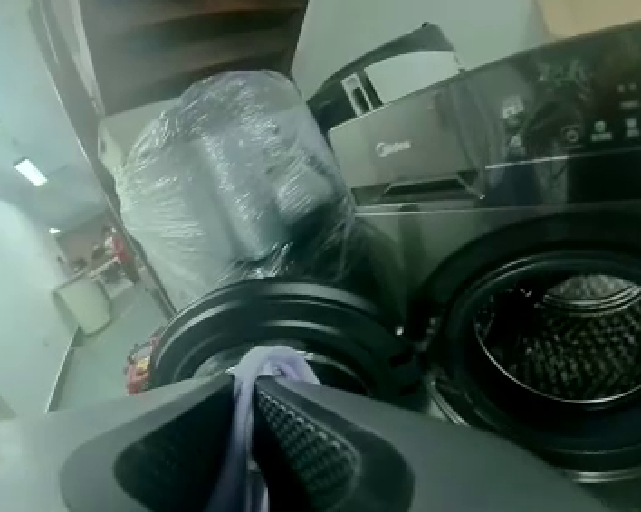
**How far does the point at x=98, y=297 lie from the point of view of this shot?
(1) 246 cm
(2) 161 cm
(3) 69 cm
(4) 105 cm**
1

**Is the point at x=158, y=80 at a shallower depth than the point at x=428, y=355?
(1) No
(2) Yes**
1

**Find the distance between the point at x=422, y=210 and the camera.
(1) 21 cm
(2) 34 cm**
2

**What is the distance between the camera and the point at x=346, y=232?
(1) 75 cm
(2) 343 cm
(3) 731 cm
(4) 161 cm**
1

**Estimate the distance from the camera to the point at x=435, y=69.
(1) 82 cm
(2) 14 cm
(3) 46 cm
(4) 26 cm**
1

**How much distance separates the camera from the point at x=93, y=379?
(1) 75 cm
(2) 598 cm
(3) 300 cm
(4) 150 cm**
4

